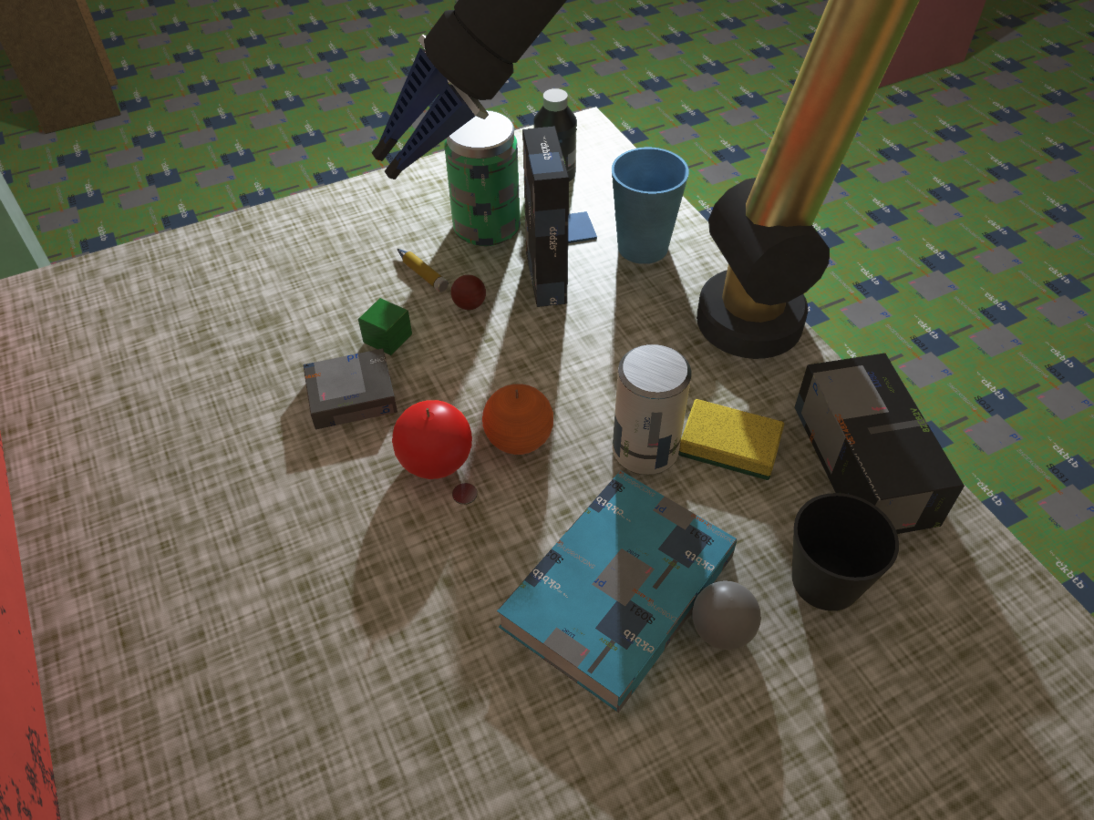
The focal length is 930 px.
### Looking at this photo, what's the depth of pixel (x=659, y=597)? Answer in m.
0.789m

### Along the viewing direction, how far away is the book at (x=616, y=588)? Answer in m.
0.795m

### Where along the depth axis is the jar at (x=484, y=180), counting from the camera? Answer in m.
1.052m

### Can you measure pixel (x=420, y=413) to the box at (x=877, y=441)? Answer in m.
0.422m

